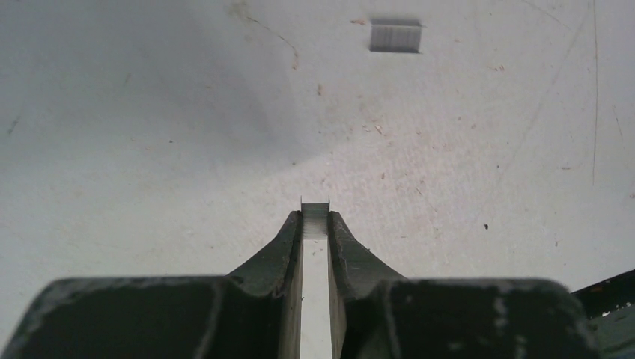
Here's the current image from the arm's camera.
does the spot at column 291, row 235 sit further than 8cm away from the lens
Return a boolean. true
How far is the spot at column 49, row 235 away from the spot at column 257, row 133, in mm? It's about 131mm.
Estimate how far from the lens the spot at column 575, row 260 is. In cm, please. It's roughly 23.9cm from the lens.
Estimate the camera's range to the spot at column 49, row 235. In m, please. 0.178m or so.
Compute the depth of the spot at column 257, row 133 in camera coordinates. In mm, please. Somewhere near 171mm.
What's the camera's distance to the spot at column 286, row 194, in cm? 18.7cm.
